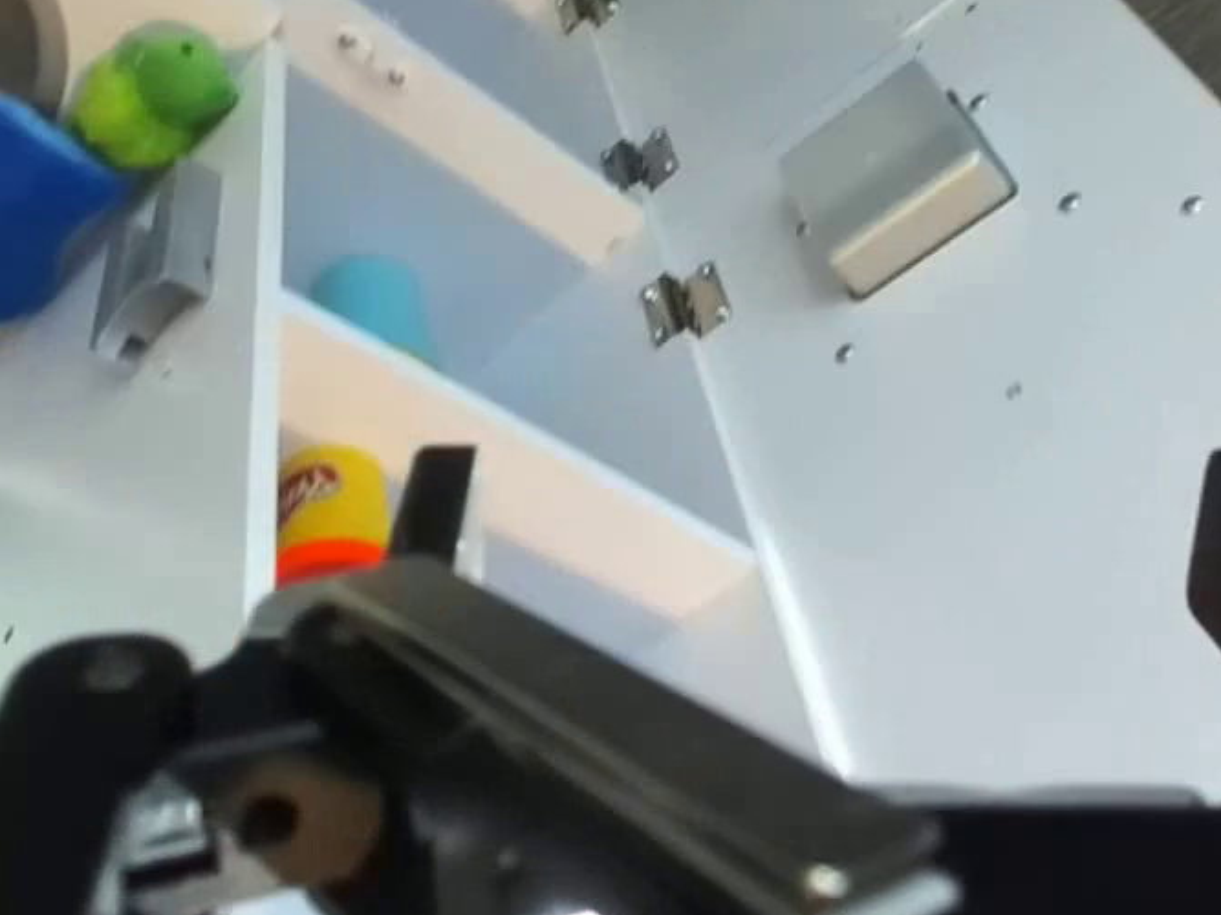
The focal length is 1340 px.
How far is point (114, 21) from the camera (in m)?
0.520
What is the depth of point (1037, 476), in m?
0.513
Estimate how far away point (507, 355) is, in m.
0.740
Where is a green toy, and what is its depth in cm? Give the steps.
Position in the image: (156, 99)
Edges: (94, 151), (210, 42)
Apparent size = sqrt((210 - 94)**2 + (151 - 42)**2) = 159 px
Real size ~ 6.4 cm
Depth = focal length * real size / apparent size = 1340 * 6.4 / 159 = 53.9 cm
